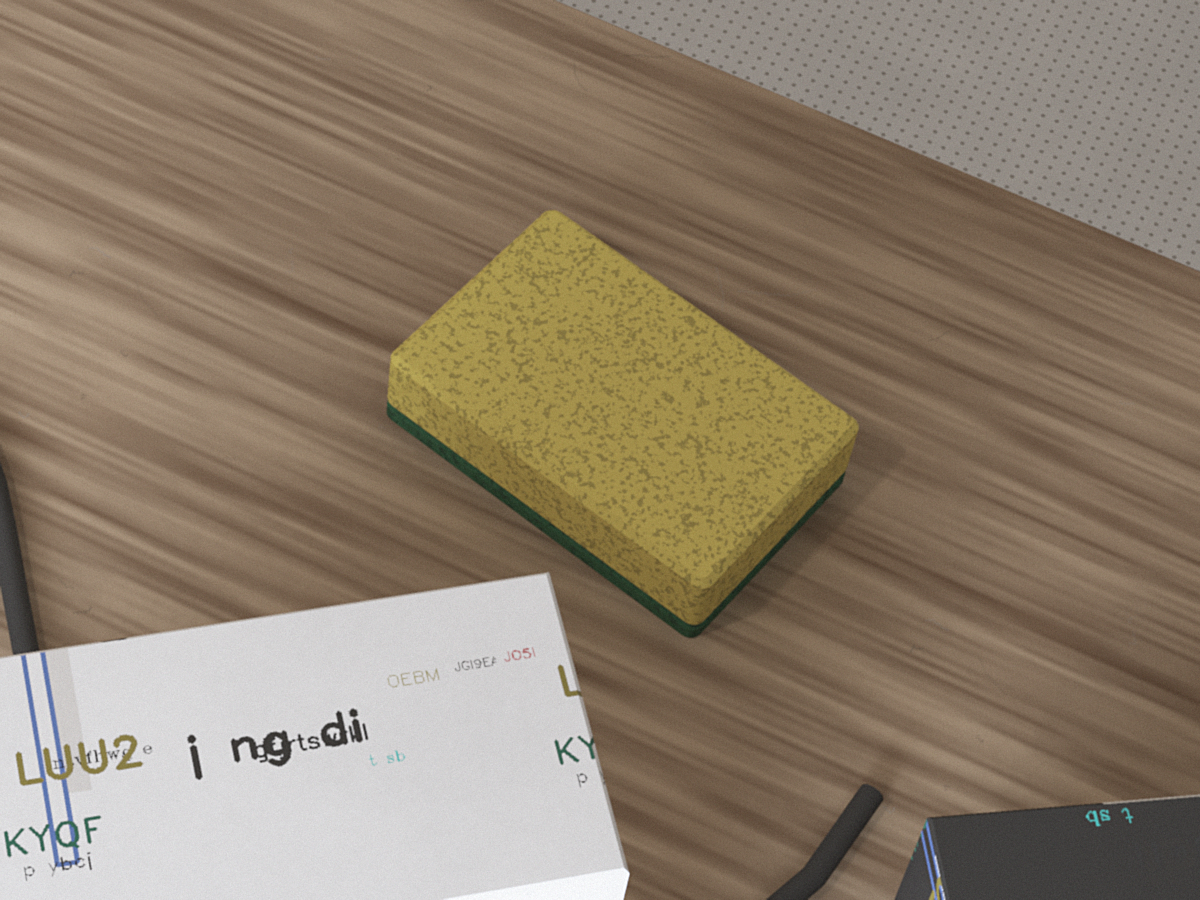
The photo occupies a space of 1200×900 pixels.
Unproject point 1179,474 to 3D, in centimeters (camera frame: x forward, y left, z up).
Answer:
(89.3, -16.0, -0.7)

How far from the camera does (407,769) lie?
0.57 meters

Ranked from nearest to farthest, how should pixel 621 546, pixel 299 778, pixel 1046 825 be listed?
pixel 299 778 < pixel 1046 825 < pixel 621 546

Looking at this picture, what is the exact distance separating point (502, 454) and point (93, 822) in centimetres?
30.0

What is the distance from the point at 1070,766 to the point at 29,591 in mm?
274

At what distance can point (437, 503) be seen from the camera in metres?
0.86

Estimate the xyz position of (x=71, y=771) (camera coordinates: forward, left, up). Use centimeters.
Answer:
(56.6, 9.3, -5.6)

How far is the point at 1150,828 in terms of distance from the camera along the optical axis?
28.12 inches

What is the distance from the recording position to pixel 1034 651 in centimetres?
85.7

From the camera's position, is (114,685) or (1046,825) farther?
(1046,825)

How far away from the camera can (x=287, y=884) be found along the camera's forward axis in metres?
0.56

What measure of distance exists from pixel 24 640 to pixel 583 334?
168mm

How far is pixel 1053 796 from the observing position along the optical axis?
83.4 cm

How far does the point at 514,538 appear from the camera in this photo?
86.1 cm

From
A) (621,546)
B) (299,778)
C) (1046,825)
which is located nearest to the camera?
(299,778)

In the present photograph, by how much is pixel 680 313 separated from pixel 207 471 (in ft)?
0.44

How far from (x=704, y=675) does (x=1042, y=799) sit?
0.305 feet

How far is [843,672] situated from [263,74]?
0.25 meters

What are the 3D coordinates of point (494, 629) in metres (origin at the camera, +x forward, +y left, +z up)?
(0.591, 0.019, -0.033)

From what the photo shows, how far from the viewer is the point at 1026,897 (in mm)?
702

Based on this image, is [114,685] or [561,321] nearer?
[114,685]

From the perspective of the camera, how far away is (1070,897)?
703mm

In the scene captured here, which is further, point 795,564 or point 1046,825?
point 795,564
